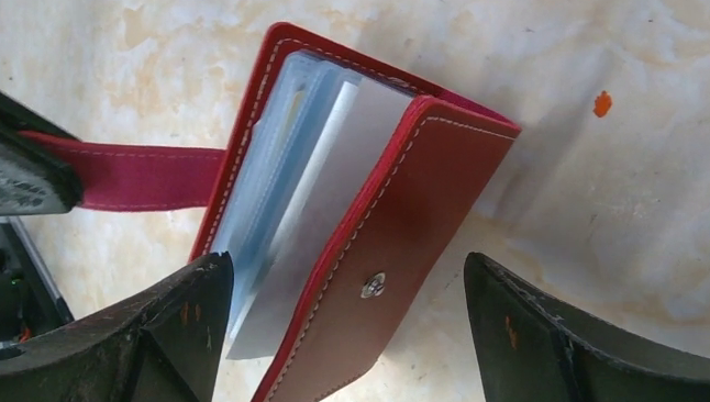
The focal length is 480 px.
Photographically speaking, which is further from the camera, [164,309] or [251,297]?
[251,297]

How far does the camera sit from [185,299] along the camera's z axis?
108 mm

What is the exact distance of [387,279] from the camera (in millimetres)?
147

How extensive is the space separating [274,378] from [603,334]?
8.4 centimetres

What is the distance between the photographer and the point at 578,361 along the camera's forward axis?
0.074 metres

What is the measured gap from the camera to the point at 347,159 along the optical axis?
12.9 centimetres

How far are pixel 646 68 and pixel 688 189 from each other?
0.115ft

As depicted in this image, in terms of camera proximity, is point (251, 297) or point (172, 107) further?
point (172, 107)

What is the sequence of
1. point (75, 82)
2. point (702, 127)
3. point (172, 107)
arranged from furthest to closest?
1. point (75, 82)
2. point (172, 107)
3. point (702, 127)

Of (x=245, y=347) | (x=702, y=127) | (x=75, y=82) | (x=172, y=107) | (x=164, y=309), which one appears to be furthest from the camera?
(x=75, y=82)

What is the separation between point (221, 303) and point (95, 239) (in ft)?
0.923

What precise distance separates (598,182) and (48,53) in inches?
18.35

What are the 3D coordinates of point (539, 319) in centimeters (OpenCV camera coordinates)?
(3.6, 2.3, 9.2)

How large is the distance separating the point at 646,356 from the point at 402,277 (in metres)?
0.088

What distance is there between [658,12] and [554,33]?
0.028m

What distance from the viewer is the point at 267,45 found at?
133 millimetres

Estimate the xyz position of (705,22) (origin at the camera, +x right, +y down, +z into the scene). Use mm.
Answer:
(91, -46, 121)

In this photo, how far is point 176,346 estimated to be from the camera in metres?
0.103

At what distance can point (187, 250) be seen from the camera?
0.927 feet

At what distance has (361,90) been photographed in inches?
4.73

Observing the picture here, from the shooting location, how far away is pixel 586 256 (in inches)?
5.56

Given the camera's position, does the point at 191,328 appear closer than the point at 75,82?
Yes

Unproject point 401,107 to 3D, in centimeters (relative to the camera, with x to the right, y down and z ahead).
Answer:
(1.3, -2.5, 12.8)
